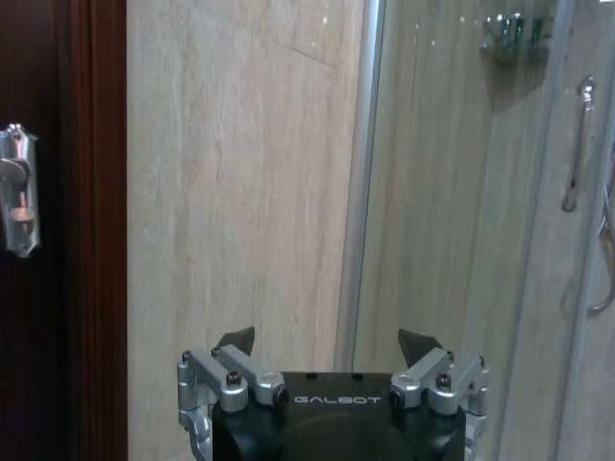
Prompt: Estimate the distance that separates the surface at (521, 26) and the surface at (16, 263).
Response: 906 millimeters

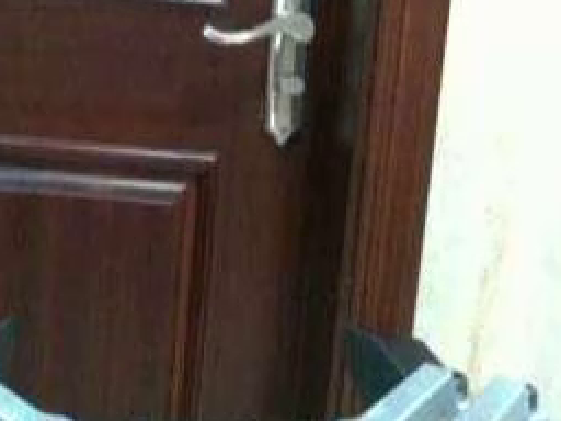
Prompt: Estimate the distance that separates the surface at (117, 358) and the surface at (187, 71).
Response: 263 millimeters

